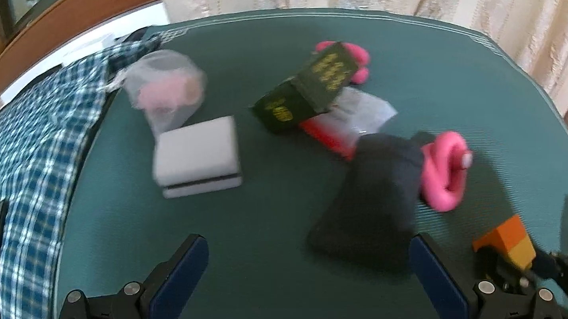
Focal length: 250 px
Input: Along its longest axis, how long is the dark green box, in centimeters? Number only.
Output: 8.9
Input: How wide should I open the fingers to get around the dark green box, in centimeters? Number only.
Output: 3.0
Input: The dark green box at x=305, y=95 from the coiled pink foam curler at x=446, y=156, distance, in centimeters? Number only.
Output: 11.5
